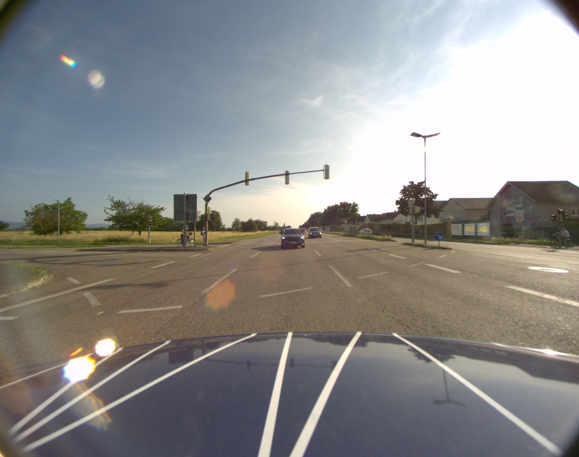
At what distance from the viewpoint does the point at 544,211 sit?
35598 mm

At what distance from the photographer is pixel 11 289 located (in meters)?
5.61

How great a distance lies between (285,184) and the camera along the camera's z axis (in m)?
17.4

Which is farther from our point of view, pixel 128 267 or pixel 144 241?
pixel 144 241

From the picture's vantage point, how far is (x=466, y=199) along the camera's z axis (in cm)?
5316

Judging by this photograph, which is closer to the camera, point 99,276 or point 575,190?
point 99,276

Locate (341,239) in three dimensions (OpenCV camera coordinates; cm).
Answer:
(631, 113, 2504)

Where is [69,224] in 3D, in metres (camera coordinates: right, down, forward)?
(-36.10, -0.96, 33.20)

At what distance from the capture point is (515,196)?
127 ft

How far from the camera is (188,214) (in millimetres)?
16684

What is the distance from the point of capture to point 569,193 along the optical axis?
119ft

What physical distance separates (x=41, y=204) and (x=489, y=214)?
8871cm

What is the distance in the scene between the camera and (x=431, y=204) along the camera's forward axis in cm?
4276

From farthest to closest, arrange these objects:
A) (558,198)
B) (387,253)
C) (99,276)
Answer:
(558,198) > (387,253) > (99,276)

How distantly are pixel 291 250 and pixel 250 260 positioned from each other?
4.66 metres

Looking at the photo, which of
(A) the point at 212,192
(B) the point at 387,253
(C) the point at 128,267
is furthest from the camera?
(A) the point at 212,192

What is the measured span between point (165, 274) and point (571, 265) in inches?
645

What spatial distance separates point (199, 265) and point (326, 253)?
7.27 meters

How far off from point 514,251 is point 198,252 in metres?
22.0

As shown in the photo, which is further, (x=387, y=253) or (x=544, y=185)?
(x=544, y=185)

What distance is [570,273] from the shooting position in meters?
6.46

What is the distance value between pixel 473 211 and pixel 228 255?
201ft

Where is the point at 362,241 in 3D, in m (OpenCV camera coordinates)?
(7.70, 1.15, 21.65)
